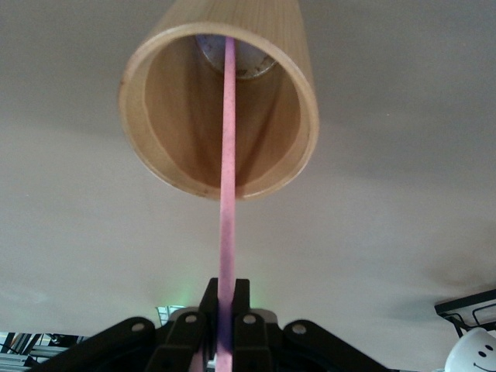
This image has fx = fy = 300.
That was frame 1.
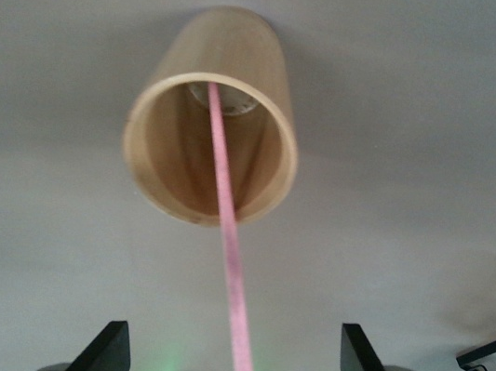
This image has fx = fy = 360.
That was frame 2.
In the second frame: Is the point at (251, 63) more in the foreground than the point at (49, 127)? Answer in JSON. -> {"answer": true}
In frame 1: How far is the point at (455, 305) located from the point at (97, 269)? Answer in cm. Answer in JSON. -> {"answer_cm": 58.8}
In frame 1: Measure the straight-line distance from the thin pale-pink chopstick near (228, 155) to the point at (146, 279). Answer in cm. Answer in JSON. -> {"answer_cm": 43.1}
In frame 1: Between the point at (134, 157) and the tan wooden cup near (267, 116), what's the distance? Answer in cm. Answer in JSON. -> {"answer_cm": 17.8}
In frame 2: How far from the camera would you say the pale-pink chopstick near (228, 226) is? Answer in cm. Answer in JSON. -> {"answer_cm": 17.6}
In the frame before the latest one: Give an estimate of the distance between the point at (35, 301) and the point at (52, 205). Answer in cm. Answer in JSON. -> {"answer_cm": 37.0}
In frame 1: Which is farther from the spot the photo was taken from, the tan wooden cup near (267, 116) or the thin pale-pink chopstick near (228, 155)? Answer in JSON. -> {"answer": "tan wooden cup"}
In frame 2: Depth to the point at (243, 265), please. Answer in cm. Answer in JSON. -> {"answer_cm": 40.0}
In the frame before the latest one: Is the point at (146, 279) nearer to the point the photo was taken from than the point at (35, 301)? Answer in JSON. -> {"answer": true}
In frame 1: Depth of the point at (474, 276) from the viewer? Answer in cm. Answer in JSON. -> {"answer_cm": 43.0}
